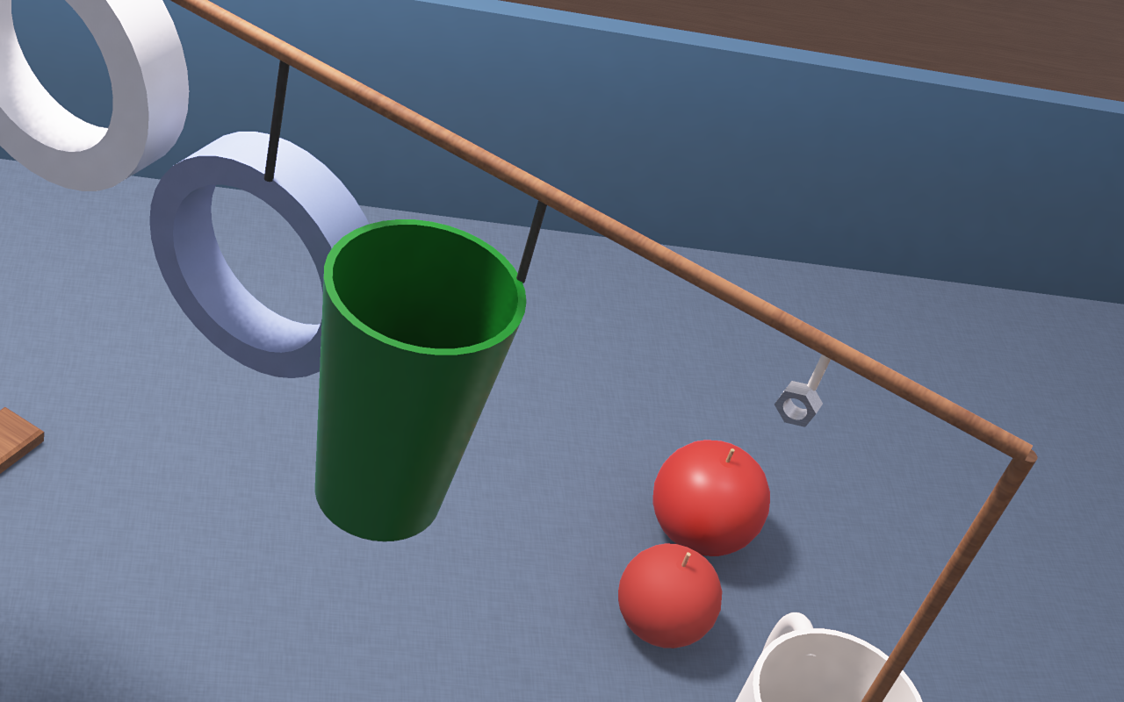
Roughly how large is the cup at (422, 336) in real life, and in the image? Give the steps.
Real size ~ 12.2 cm
Edge pixels: (414, 534), (427, 221)
Size in the image = sqrt((427 - 414)**2 + (534 - 221)**2) = 313 px
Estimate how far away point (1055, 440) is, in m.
1.14
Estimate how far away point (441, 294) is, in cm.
58.2
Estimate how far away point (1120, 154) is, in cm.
134.0
